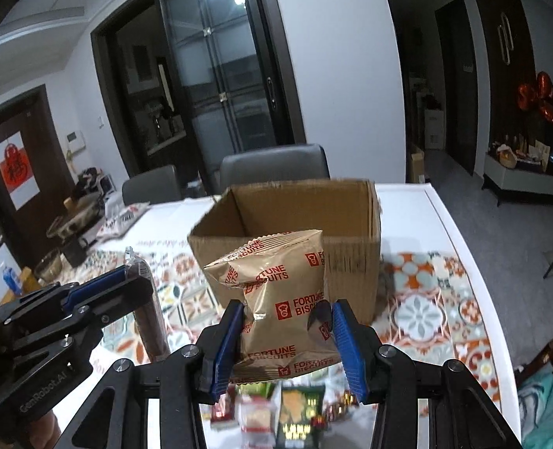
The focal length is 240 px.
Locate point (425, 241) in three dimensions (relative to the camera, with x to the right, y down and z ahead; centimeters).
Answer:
(29.1, 3.0, 40.7)

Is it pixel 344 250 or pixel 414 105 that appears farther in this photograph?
pixel 414 105

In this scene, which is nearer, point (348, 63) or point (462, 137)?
point (348, 63)

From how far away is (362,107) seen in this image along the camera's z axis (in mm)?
1182

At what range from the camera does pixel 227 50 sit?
48.84 inches

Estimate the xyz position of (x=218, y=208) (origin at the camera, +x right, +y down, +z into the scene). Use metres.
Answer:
(-0.091, -0.026, 0.371)

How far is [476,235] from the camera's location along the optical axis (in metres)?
1.305

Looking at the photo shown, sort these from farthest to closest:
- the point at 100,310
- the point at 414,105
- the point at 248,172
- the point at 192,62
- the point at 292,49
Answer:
the point at 414,105, the point at 192,62, the point at 292,49, the point at 248,172, the point at 100,310

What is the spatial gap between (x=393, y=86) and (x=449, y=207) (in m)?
1.181

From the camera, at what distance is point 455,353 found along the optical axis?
0.215 metres

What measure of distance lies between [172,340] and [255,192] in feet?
0.935

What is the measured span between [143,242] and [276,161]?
1.610 feet

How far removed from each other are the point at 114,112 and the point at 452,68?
3701 millimetres

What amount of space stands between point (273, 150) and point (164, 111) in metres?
2.972

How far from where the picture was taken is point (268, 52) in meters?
1.192

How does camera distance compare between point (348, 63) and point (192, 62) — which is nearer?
point (348, 63)

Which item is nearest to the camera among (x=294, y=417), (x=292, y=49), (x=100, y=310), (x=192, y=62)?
(x=100, y=310)

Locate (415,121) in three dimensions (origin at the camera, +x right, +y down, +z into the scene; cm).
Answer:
(200.9, -155.6, 289.4)

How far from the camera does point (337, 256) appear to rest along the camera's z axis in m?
0.237

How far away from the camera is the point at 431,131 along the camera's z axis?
270.7 cm

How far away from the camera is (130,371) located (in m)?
0.060

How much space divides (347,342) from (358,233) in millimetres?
319

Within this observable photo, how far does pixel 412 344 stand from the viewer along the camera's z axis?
0.252 m
